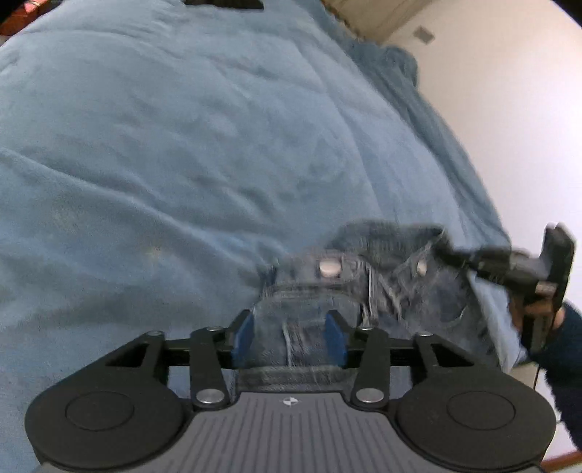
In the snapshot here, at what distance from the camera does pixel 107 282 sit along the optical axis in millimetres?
138

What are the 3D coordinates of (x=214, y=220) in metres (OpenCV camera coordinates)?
(-0.065, -0.026, 0.219)

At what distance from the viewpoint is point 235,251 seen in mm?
218

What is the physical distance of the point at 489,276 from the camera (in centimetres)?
26.0

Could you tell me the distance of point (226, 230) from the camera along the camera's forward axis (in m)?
0.221

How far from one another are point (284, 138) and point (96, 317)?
29.2 cm

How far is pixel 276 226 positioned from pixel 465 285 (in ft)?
0.776

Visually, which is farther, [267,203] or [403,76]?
[403,76]

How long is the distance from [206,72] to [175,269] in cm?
30.3

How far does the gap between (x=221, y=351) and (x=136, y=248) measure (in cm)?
11.4

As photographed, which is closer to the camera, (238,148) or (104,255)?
(104,255)

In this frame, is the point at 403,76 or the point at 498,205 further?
the point at 403,76

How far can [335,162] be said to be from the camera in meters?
0.361

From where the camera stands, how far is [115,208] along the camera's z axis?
0.161 metres

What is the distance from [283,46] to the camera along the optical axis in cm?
51.6

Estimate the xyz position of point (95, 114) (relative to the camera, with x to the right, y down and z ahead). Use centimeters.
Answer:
(-18.2, -12.7, 17.7)

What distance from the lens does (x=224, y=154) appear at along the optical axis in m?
0.259
